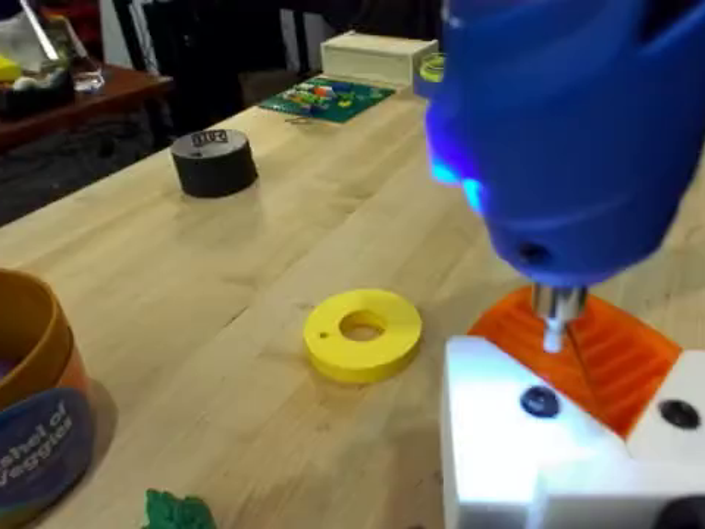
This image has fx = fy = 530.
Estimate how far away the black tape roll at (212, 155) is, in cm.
57.9
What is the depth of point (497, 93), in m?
0.079
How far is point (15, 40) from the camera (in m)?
1.361
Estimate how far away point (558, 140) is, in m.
0.079
